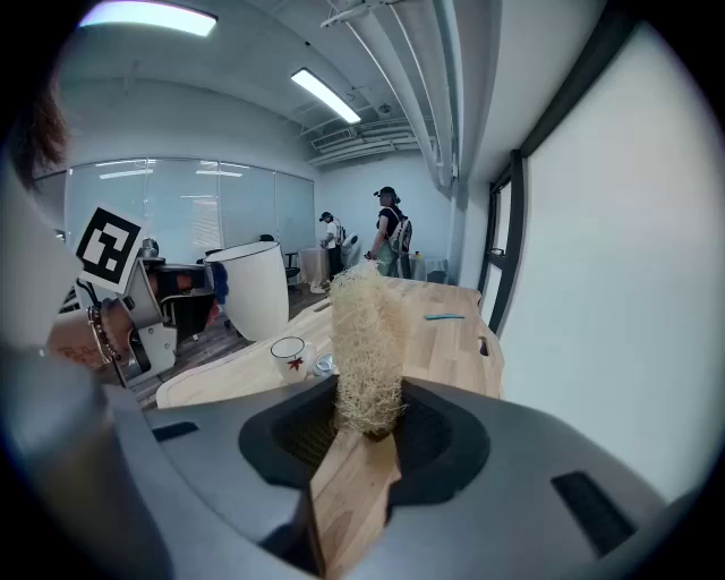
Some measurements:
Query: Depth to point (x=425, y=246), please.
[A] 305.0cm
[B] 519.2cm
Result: A
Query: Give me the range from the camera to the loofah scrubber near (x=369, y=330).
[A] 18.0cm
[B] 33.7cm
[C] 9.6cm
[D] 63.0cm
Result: C
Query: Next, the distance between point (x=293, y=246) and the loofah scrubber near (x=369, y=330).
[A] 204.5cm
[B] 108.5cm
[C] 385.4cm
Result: C
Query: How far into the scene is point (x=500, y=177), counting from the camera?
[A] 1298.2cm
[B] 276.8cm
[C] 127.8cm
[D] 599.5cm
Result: C
